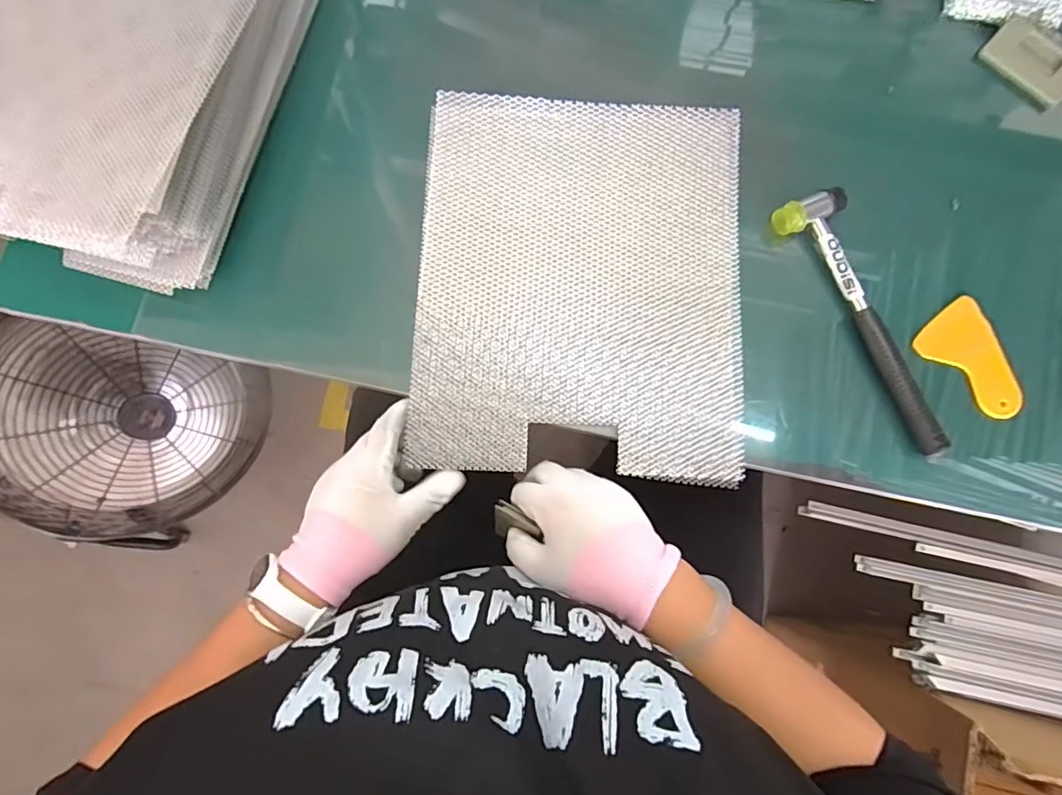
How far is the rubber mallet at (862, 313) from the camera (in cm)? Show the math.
Endpoints: (816, 191), (928, 457)
Real span: about 24.8 cm
Span in the image = sqrt((928 - 816)^2 + (457 - 191)^2) = 289 px
Focal length: about 530 px
Depth = focal length * real span / span in the image = 530 * 24.8 / 289 = 45.5 cm
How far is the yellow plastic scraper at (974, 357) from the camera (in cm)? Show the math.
Endpoints: (932, 318), (1023, 408)
Real span: about 11.1 cm
Span in the image = sqrt((1023 - 932)^2 + (408 - 318)^2) = 128 px
Depth = focal length * real span / span in the image = 530 * 11.1 / 128 = 46.0 cm
